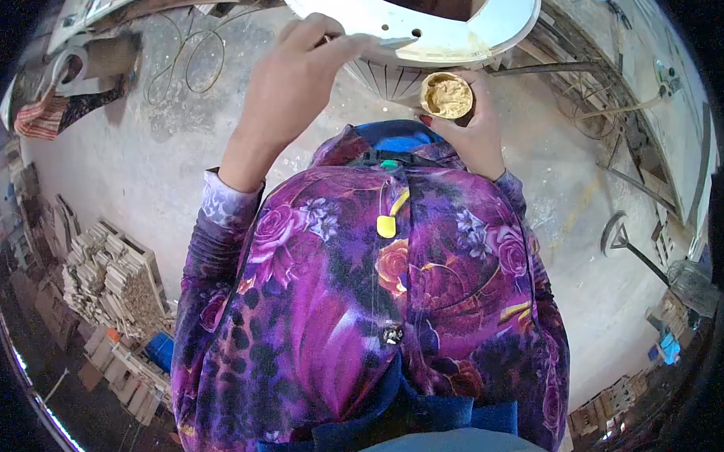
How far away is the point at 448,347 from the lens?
135mm

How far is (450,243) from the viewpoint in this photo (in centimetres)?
15.9

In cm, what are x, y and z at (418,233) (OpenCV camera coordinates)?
(3.8, 0.5, 16.4)

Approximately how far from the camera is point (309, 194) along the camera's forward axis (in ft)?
0.595

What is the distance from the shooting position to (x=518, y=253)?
16.2 cm

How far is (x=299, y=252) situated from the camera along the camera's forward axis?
6.24 inches

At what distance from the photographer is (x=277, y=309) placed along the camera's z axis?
14.4 centimetres

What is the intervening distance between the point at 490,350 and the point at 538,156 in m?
1.371

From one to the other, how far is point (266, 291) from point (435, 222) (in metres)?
0.125

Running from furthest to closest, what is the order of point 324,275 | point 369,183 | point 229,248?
1. point 229,248
2. point 369,183
3. point 324,275

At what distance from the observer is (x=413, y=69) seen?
0.236 metres

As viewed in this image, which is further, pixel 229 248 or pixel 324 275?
pixel 229 248

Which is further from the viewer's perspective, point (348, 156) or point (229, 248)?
point (348, 156)

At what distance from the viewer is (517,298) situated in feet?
0.495

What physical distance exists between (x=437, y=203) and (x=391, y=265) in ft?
0.187

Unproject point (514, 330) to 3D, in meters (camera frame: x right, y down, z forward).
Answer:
(0.114, 0.077, 0.144)

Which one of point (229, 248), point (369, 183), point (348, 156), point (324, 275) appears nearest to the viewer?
point (324, 275)

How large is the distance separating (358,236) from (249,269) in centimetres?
8.4

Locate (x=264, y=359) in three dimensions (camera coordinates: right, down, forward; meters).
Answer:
(-0.061, 0.085, 0.129)

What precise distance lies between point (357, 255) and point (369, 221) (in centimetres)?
2.5

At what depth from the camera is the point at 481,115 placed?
21.9 cm

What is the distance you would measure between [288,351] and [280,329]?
15 mm
